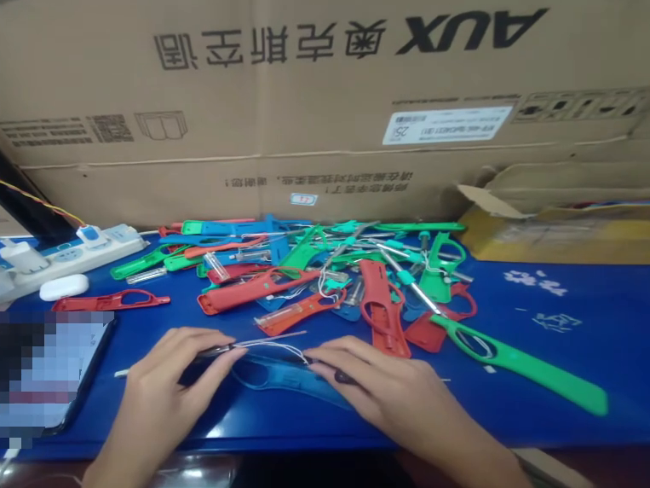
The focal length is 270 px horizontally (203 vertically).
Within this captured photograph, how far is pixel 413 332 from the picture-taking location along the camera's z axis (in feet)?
1.100

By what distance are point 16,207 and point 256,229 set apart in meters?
0.385

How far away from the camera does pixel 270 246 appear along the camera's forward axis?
0.406 meters

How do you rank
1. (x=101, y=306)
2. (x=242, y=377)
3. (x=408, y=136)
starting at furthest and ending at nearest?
1. (x=408, y=136)
2. (x=101, y=306)
3. (x=242, y=377)

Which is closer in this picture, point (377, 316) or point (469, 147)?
point (377, 316)

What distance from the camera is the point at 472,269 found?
1.557ft

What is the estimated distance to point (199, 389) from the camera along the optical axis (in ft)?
0.630

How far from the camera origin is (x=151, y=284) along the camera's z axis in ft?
1.122

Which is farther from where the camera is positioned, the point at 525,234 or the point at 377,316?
the point at 525,234

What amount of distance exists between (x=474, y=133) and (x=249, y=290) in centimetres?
40.1

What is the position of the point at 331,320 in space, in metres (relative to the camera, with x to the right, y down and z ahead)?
(0.005, 0.123, 0.338)

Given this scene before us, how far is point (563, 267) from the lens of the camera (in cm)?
48.5

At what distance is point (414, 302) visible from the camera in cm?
38.5

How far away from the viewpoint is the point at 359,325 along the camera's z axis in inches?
13.33

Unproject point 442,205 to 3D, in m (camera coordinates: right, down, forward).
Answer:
(0.190, -0.086, 0.539)

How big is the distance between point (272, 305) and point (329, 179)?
26.7cm

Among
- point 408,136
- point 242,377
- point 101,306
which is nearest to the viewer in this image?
point 242,377

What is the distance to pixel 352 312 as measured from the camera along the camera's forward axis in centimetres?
34.8

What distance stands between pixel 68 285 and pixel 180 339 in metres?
0.260

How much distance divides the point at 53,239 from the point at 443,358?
0.609 m

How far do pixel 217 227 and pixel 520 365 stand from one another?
42.2 centimetres

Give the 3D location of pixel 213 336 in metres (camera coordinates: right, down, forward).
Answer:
(-0.096, 0.107, 0.216)

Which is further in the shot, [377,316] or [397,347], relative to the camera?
[377,316]
